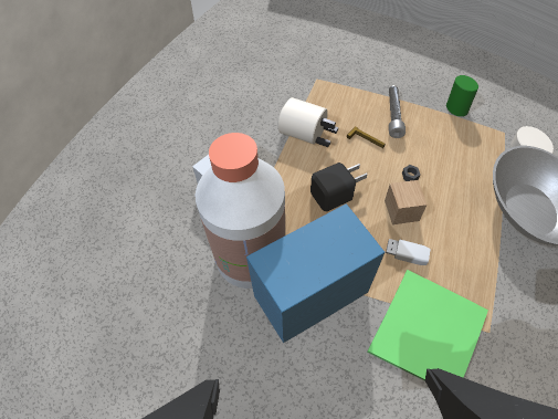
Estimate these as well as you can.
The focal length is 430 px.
[request] Distance the end effector must still advance to draw level with the plug at pixel 334,186?
[reply] Approximately 24.9 centimetres.
[request] gripper to the nut move?? left right up down fwd back
[reply] Looks like 12.7 centimetres right, 4.6 centimetres up and 29.4 centimetres forward.
[request] Does the bottle lie closer than 40 centimetres to the tips of the claw?
[reply] Yep
